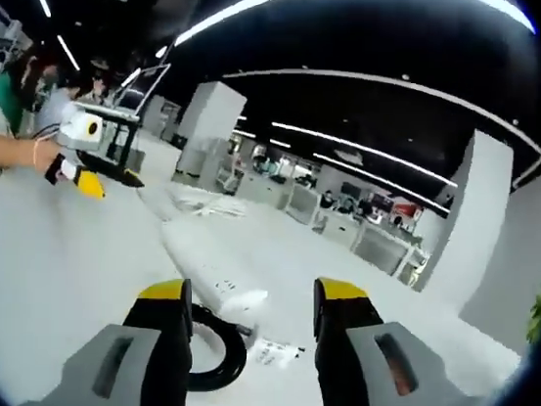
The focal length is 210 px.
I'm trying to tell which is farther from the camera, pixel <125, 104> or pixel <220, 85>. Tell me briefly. As for pixel <125, 104> and pixel <220, 85>, the farther away is pixel <220, 85>.
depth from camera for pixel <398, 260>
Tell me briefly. Pixel <398, 260> appears at a camera distance of 120.9 cm.
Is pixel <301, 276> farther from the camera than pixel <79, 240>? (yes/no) Yes
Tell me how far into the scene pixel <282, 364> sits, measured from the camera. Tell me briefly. Relative to the camera, pixel <282, 364> sits at a depth of 19.0 cm.
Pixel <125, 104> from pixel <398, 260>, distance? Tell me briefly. Between pixel <125, 104> and pixel <398, 260>, the distance is 182.7 cm.
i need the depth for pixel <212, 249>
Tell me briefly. The estimated depth of pixel <212, 249> from the camera is 33.7 cm.
